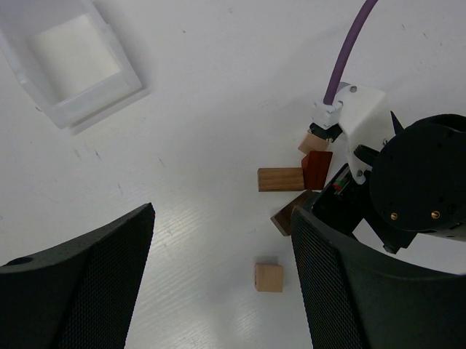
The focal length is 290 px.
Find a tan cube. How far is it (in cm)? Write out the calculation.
Location: (269, 274)
Opposite edges: (255, 278), (282, 278)
Span in the image = 282 − 255 = 27 px
True span ≈ 3.2 cm
Depth = focal length × true span ÷ span in the image = 290 × 3.2 ÷ 27 = 34.4 cm
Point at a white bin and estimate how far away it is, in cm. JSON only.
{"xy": [65, 56], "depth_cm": 41.3}
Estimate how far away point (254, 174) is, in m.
0.39
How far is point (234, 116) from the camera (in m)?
0.41
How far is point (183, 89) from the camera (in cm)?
41.2
